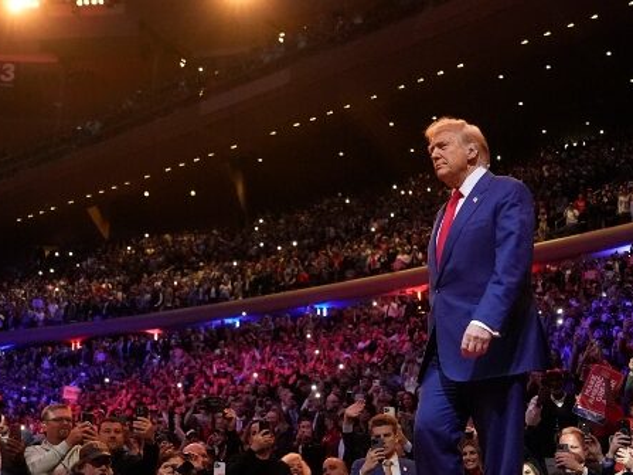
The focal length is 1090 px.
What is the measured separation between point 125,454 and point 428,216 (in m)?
14.5

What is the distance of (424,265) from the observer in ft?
59.5

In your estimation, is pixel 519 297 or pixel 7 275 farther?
pixel 7 275

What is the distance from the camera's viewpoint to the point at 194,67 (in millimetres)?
29417

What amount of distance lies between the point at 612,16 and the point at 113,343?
11.9 metres

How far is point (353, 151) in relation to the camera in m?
26.3

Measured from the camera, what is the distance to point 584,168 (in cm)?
1906

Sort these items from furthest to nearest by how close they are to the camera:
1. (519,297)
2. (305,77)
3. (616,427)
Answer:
1. (305,77)
2. (616,427)
3. (519,297)

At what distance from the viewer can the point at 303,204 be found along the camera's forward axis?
27642 millimetres

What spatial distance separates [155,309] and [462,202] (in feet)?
64.9

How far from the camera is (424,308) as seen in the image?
16182mm

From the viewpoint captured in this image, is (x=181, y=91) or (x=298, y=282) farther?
(x=181, y=91)

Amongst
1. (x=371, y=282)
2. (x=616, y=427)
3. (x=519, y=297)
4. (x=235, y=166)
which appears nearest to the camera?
(x=519, y=297)

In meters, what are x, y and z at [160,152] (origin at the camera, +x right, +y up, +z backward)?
(-3.70, 2.02, -26.04)

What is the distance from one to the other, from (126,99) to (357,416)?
21035 millimetres

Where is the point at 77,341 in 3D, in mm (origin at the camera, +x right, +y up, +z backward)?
(-5330, -2302, -24392)

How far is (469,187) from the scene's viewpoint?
3.59m

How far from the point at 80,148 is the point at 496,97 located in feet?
33.3

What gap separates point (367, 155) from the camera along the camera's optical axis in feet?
86.6

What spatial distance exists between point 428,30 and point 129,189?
11.1 metres

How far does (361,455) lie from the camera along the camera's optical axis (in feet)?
25.6

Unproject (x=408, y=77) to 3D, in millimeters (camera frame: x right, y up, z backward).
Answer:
(1832, 3185, -21775)

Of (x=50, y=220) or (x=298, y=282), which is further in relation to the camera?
(x=50, y=220)
